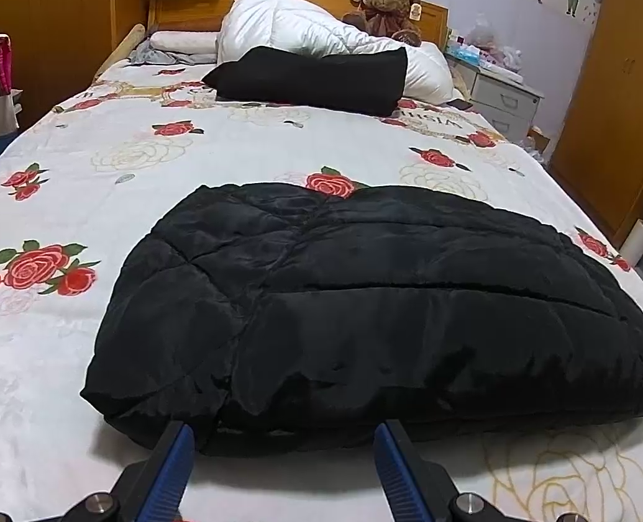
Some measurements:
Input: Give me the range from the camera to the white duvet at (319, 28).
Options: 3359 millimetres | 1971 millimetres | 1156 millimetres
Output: 1156 millimetres
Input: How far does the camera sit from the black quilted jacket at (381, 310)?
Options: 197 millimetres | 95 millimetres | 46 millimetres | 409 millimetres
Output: 197 millimetres
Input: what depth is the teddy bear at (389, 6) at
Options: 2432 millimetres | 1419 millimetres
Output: 1419 millimetres
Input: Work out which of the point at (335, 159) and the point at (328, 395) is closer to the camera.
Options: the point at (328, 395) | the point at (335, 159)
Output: the point at (328, 395)
